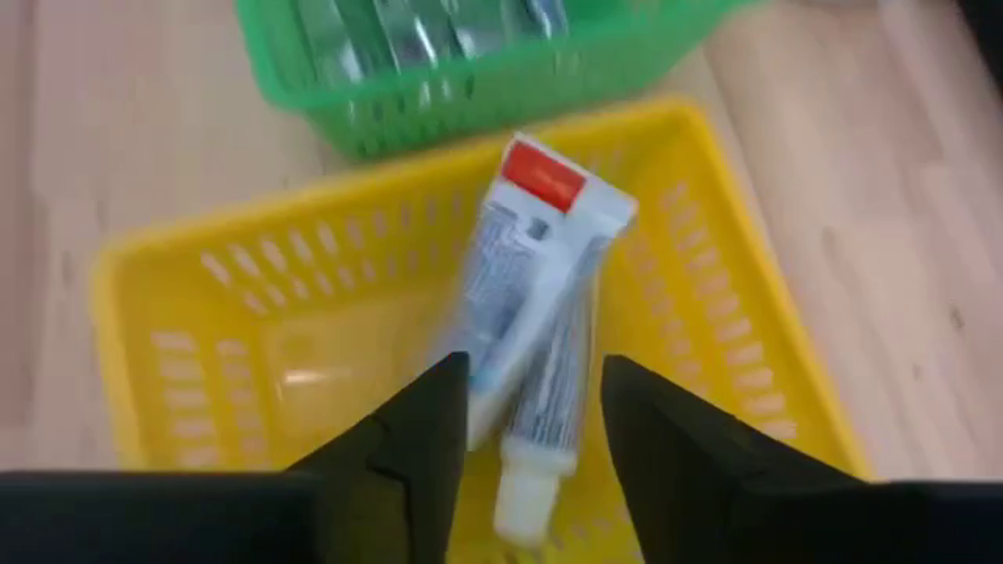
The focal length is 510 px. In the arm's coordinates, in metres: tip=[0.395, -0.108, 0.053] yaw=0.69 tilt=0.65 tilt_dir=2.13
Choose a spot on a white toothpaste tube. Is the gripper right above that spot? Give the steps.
White toothpaste tube: at (544, 428)
Where the gripper would land: (521, 385)
Offset right in the image ≈ 0.006 m
Offset up in the image ≈ -0.011 m
Image right, in the arm's axes = (cos(yaw), sin(yaw)) = (cos(0.69), sin(0.69)) = (0.771, 0.637)
Image up, in the arm's axes = (-sin(yaw), cos(yaw)) = (-0.637, 0.771)
Move = offset right × image right + offset up × image up = 0.006 × (0.771, 0.637) + (-0.011) × (-0.637, 0.771) = (0.012, -0.005) m
Goal = tip + move = (0.395, -0.108) + (0.012, -0.005) = (0.407, -0.113) m
Distance to move = √(0.012² + (-0.005)²) = 0.013 m
Lined up (within 0.02 m)? 0.013 < 0.02, so yes
